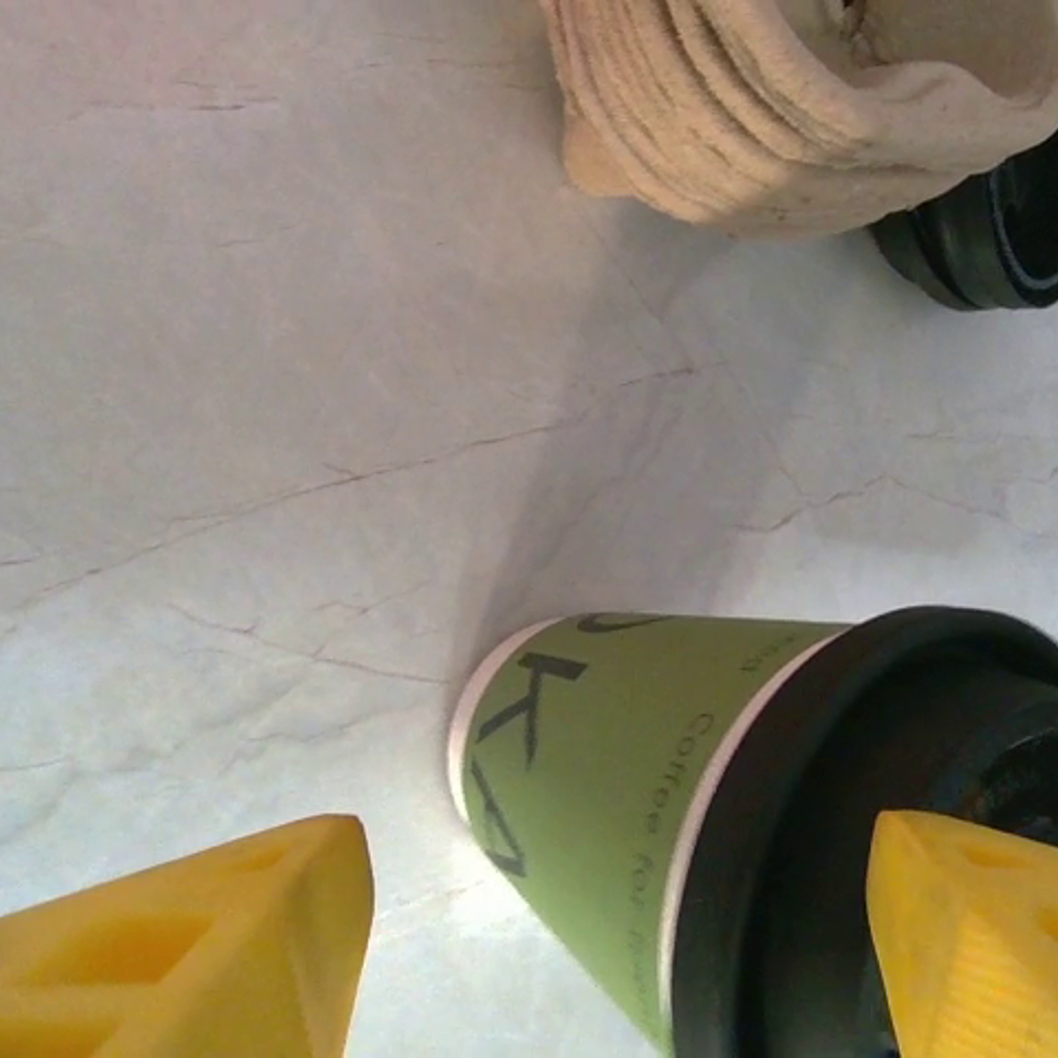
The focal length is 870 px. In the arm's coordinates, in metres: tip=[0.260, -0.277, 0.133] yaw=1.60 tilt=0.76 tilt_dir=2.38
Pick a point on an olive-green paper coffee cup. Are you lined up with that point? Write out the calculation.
Olive-green paper coffee cup: pixel (605, 796)
Going straight down, the gripper lands at: (325, 719)
Gap right in the picture: about 0.020 m
Gap up in the picture: about -0.004 m
Picture right, in the arm's axes = (cos(yaw), sin(yaw)) = (cos(1.60), sin(1.60)) = (-0.029, 1.000)
Picture up, in the arm's axes = (-sin(yaw), cos(yaw)) = (-1.000, -0.029)
Move = gap right * picture right + gap up * picture up = 0.020 * (-0.029, 1.000) + (-0.004) * (-1.000, -0.029) = (0.003, 0.020) m
Target = tip + move = (0.260, -0.277) + (0.003, 0.020) = (0.263, -0.257) m
Length of the move = sqrt(0.003^2 + 0.020^2) = 0.02022 m
Lined up (within 0.02 m)? 0.02022 >= 0.02, so no
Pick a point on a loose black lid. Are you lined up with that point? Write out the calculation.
Loose black lid: pixel (1021, 210)
Going straight down, the gripper lands at: (325, 719)
Gap right in the picture: about 0.206 m
Gap up in the picture: about 0.146 m
Picture right, in the arm's axes = (cos(yaw), sin(yaw)) = (cos(1.60), sin(1.60)) = (-0.029, 1.000)
Picture up, in the arm's axes = (-sin(yaw), cos(yaw)) = (-1.000, -0.029)
Move = gap right * picture right + gap up * picture up = 0.206 * (-0.029, 1.000) + 0.146 * (-1.000, -0.029) = (-0.152, 0.202) m
Target = tip + move = (0.260, -0.277) + (-0.152, 0.202) = (0.108, -0.075) m
Length of the move = sqrt((-0.152)^2 + 0.202^2) = 0.253 m
Lined up (within 0.02 m)? 0.253 >= 0.02, so no
